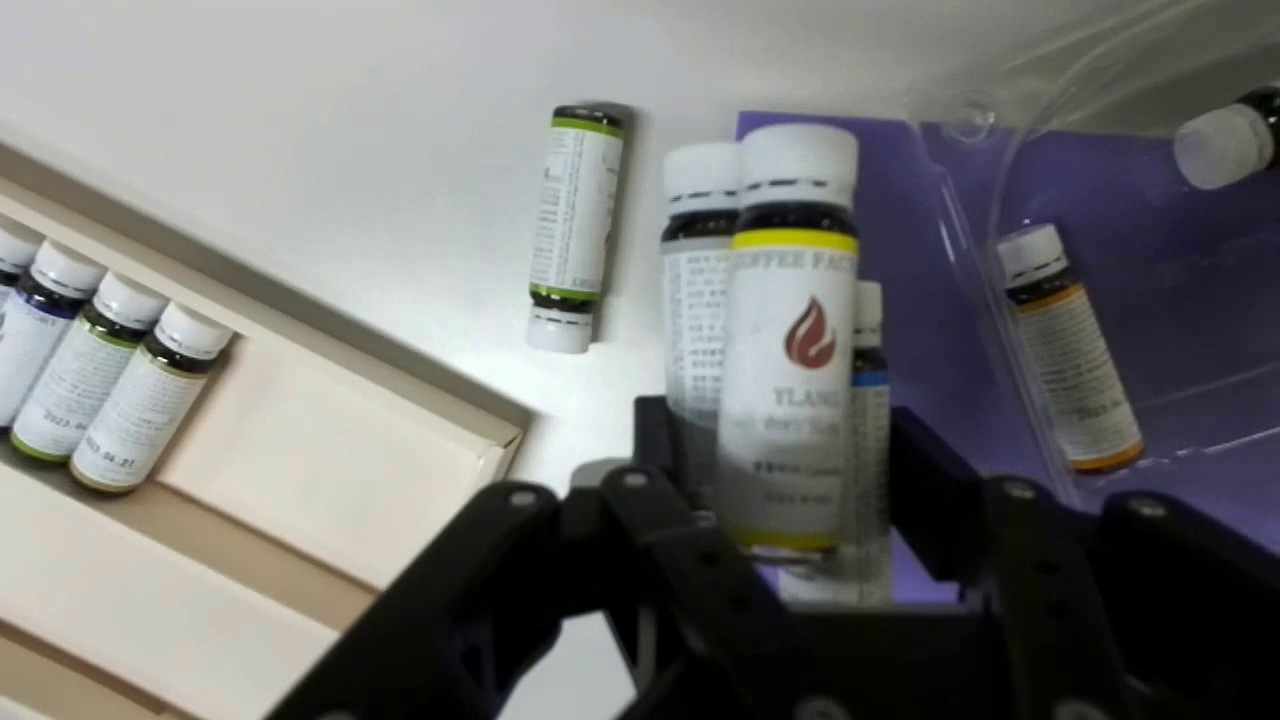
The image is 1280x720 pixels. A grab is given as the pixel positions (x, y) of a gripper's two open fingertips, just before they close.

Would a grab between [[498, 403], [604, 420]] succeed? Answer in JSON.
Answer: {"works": false, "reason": "misses"}

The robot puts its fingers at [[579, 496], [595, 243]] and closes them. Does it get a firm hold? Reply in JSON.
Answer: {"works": false, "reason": "finger_hits_object"}

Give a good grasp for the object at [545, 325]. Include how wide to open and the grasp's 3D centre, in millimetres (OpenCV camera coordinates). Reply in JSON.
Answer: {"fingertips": [[512, 223], [643, 245]], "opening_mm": 46, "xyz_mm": [-23, -44, 251]}

